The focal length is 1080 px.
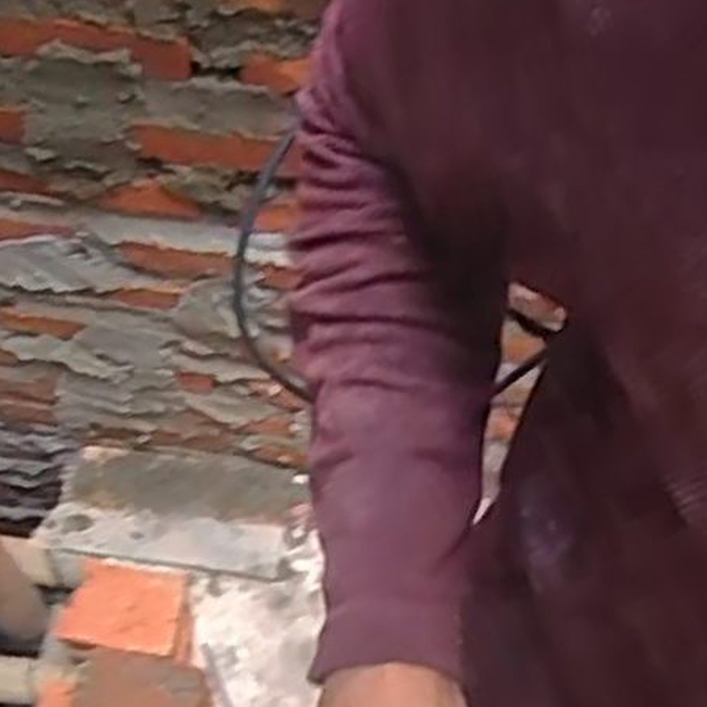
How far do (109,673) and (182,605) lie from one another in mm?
115

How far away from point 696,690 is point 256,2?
1.813ft

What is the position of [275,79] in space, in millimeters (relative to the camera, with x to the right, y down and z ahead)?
(-58, -193, 802)

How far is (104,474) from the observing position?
1380 mm

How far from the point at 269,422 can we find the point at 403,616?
0.92m

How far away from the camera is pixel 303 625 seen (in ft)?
4.25

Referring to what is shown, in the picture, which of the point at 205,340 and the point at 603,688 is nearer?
the point at 603,688

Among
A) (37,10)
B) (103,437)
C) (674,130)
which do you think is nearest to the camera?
(674,130)

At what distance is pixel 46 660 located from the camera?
1.29 meters

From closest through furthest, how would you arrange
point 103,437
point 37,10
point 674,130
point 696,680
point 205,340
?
point 674,130 → point 696,680 → point 37,10 → point 205,340 → point 103,437

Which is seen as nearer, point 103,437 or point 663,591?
point 663,591

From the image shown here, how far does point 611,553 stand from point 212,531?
3.348 feet

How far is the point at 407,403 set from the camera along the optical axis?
38.4cm

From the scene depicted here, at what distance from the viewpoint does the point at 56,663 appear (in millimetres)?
1293

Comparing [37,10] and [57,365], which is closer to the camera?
[37,10]

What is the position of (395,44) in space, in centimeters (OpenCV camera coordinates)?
(1.1, -8.8, 33.1)

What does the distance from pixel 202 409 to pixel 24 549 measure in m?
0.32

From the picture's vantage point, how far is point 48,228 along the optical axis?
0.98m

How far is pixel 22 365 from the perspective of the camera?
1208 mm

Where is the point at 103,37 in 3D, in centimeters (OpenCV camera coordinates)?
(-17.7, -22.1, 78.1)

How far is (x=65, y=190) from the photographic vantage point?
92.3cm

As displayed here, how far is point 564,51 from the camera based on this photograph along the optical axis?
24.1 centimetres
